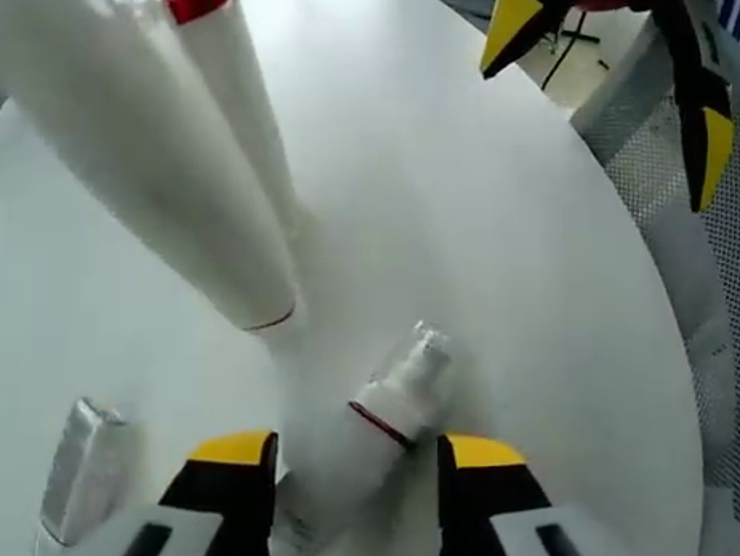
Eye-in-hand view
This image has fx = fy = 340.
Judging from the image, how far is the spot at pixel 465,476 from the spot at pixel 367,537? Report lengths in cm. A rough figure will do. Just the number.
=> 6
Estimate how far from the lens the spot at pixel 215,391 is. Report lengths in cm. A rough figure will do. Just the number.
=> 14
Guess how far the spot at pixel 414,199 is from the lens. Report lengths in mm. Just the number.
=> 180
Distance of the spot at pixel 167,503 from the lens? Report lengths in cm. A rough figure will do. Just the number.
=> 6
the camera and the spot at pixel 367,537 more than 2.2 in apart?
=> yes
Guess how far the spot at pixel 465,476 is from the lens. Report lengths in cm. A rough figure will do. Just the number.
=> 8
